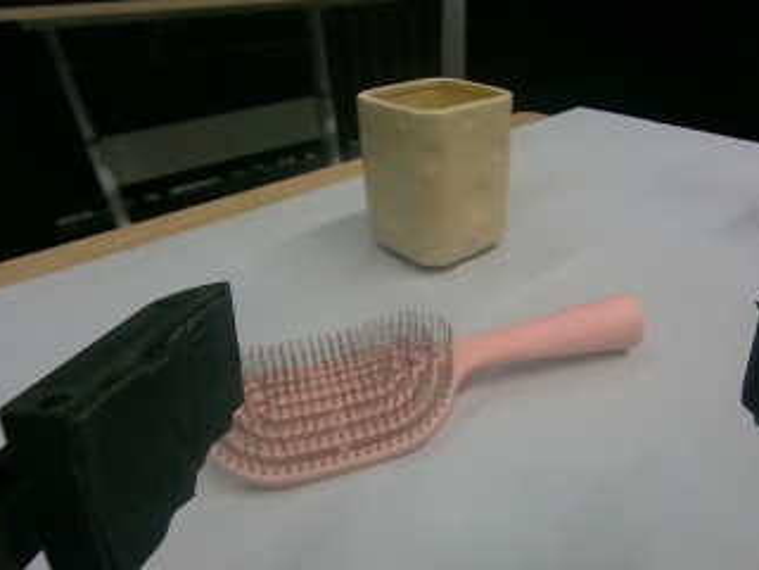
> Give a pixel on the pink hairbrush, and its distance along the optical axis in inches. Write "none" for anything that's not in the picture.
(x=392, y=378), 9.9 inches
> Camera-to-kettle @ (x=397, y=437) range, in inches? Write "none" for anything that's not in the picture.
none
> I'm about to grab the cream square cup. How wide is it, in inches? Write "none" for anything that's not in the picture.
3.9 inches.
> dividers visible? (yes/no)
No.
